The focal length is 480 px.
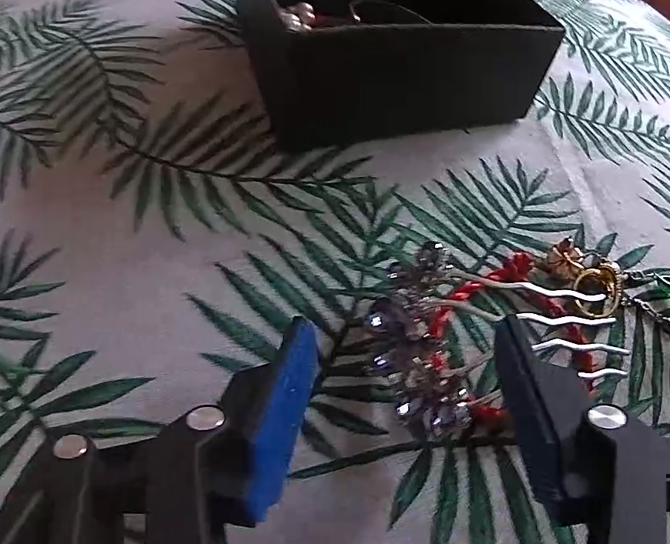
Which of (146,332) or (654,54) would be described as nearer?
(146,332)

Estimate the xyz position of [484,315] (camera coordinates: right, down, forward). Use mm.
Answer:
(51, 16, 156)

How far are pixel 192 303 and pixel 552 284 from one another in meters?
0.129

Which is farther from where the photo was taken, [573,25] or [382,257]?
[573,25]

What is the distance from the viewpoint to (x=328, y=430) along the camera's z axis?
0.431ft

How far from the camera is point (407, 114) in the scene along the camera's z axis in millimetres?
188

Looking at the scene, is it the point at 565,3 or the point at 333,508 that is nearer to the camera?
the point at 333,508

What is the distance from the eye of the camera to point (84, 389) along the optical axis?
0.418ft

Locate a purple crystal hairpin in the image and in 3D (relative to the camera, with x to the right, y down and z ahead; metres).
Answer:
[418, 363], at (0.024, 0.028, 0.138)

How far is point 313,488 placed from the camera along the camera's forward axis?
0.122 meters

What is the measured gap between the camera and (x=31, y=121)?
7.19 inches

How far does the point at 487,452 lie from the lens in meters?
0.130

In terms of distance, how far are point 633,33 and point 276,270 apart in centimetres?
38.2

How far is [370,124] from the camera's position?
0.187 meters

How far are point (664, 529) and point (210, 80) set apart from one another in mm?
231

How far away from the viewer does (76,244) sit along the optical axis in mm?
154

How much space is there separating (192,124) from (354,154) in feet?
0.237

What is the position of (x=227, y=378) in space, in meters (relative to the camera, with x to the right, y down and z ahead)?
(-0.032, 0.032, 0.136)
